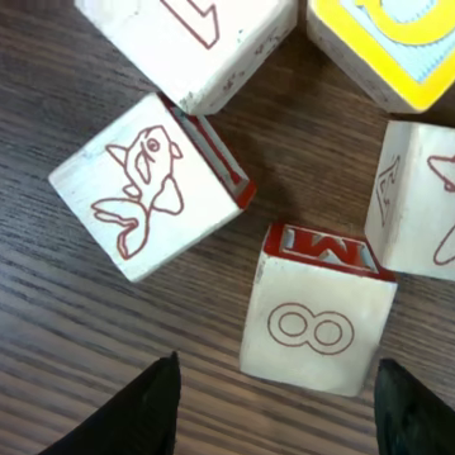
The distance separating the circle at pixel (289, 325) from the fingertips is 15 mm.
